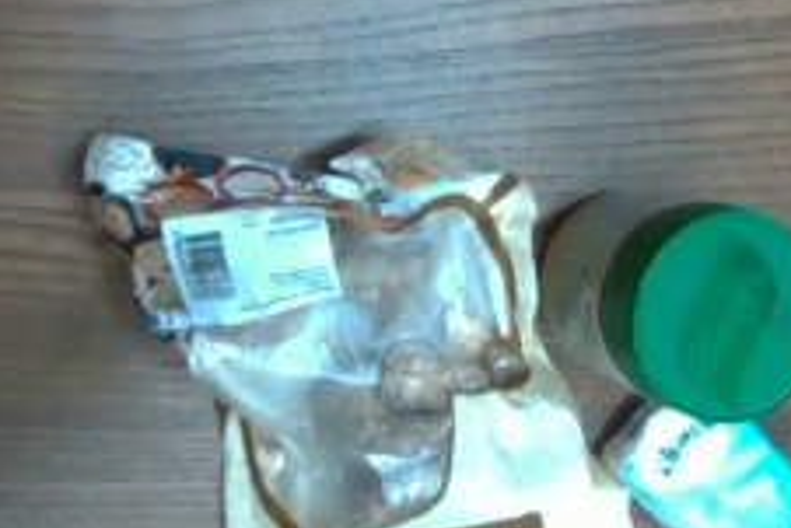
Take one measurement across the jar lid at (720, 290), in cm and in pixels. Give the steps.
Actual size ~ 6.2 cm
Opposite edges: (682, 407), (747, 212)
Apparent size = sqrt((747 - 682)**2 + (407 - 212)**2) = 206 px
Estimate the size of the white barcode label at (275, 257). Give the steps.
Actual size ~ 4.7 cm
Opposite edges: (178, 276), (329, 247)
Apparent size = sqrt((329 - 178)**2 + (276 - 247)**2) = 154 px
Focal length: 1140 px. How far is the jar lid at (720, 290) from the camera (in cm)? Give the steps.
Distance = focal length * actual size / apparent size = 1140 * 6.2 / 206 = 34.3 cm
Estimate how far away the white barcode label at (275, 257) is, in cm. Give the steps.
Distance = focal length * actual size / apparent size = 1140 * 4.7 / 154 = 34.8 cm
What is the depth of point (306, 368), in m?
0.37
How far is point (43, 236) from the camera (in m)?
0.37
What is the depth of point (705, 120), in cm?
42.6
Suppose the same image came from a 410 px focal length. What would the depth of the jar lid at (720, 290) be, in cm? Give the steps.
Distance = focal length * actual size / apparent size = 410 * 6.2 / 206 = 12.3 cm
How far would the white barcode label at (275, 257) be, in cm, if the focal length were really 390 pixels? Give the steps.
Distance = focal length * actual size / apparent size = 390 * 4.7 / 154 = 11.9 cm
